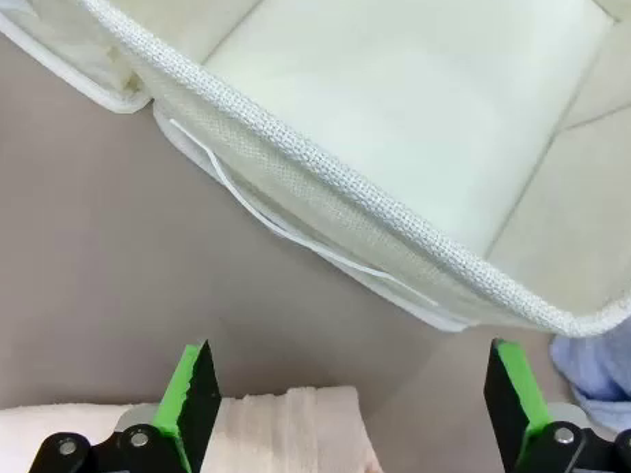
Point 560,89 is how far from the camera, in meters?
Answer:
0.291
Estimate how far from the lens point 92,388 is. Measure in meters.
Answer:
0.246
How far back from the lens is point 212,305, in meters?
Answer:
0.258
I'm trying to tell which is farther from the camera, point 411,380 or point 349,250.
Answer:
point 411,380
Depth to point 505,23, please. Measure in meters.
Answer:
0.295
